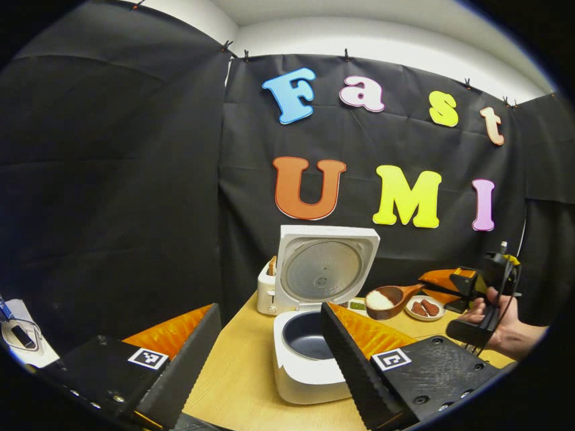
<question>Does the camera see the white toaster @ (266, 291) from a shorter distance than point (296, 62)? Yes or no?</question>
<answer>yes</answer>
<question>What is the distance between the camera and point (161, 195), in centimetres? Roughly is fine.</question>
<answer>Somewhere near 68cm.</answer>
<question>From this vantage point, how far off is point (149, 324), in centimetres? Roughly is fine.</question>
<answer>I'd estimate 61cm.</answer>
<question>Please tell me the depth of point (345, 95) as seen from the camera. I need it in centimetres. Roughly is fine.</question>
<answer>Approximately 85cm.</answer>
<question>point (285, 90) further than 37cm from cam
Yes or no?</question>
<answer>yes</answer>
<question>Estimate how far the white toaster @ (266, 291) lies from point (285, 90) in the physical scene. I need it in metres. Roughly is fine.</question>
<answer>Roughly 1.00m in a straight line.</answer>
